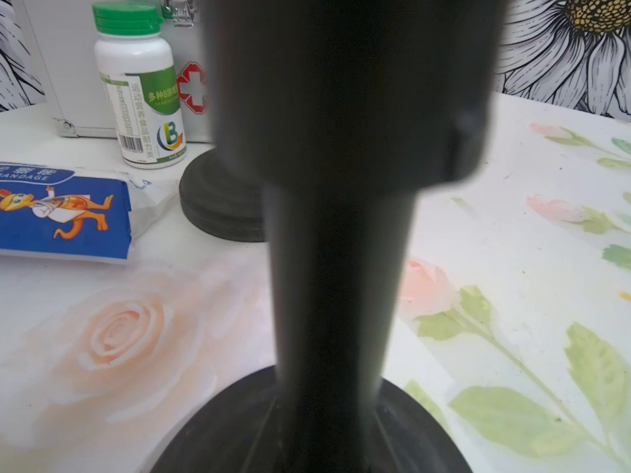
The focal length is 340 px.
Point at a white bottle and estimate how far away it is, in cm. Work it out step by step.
Position in the image: (139, 83)
Opposite edges: (104, 90), (175, 77)
Span in the image = √((175 − 104)² + (90 − 77)²) = 72 px
Real span ≈ 5.0 cm
Depth = focal length × real span / span in the image = 340 × 5.0 / 72 = 23.6 cm
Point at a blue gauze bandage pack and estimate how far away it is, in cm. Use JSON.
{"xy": [4, 209], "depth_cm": 17.6}
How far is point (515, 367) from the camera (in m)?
0.165
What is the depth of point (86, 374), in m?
0.148
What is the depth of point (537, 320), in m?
0.188
